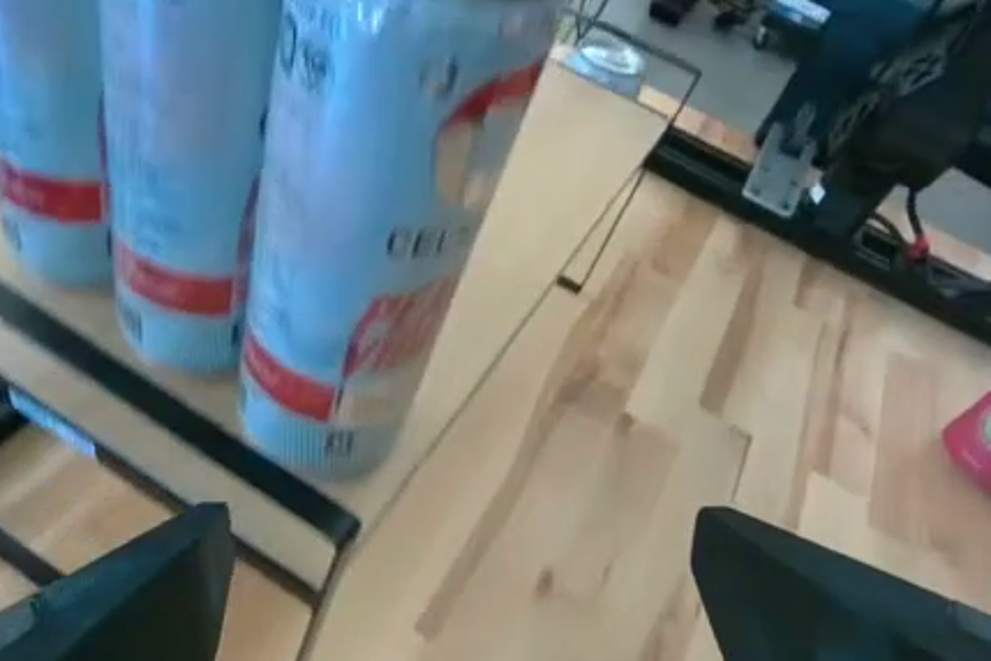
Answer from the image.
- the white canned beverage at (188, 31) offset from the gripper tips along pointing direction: 9.0 centimetres
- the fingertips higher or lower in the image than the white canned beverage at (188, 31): lower
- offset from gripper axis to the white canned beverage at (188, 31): left 5.8 centimetres, then up 7.8 centimetres
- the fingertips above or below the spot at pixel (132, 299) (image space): below
